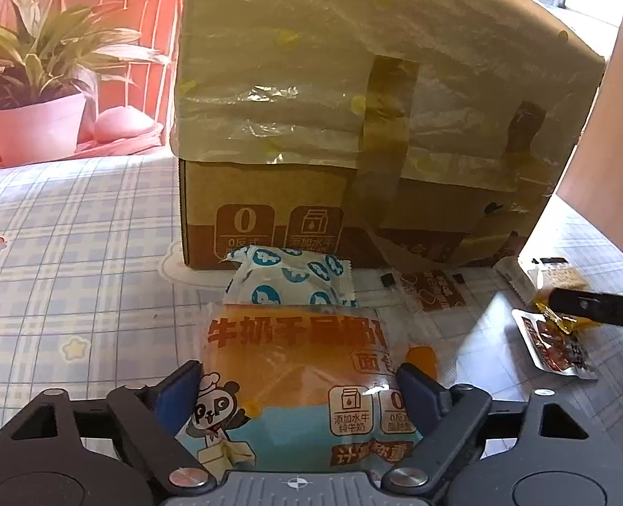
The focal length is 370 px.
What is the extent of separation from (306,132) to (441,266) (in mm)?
160

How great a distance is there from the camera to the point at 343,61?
169 mm

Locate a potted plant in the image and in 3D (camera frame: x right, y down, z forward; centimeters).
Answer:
(36,107), at (-33.6, -18.9, 34.1)

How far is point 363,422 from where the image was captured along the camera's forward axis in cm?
12.0

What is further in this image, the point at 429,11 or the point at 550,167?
the point at 550,167

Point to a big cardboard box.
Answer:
(355,142)

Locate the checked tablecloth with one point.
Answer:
(31, 292)

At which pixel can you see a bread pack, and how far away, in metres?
(305, 381), 0.126 metres

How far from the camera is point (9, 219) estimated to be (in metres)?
0.245

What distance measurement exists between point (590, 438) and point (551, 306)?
211 millimetres

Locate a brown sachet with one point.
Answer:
(435, 289)

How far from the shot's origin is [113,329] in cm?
18.8

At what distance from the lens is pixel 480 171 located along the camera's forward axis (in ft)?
0.746

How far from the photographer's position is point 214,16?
0.143 metres

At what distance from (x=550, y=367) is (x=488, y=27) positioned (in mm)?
224

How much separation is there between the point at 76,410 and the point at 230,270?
0.554 feet

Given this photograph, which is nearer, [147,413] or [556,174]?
[147,413]

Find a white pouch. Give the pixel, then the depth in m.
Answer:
(290, 282), 0.202 m

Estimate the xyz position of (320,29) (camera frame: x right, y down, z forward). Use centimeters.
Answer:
(0.5, -10.9, 15.6)

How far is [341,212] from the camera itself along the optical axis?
228 millimetres

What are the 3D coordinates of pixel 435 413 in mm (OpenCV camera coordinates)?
(37, 46, 97)

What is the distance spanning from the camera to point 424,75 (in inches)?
7.13
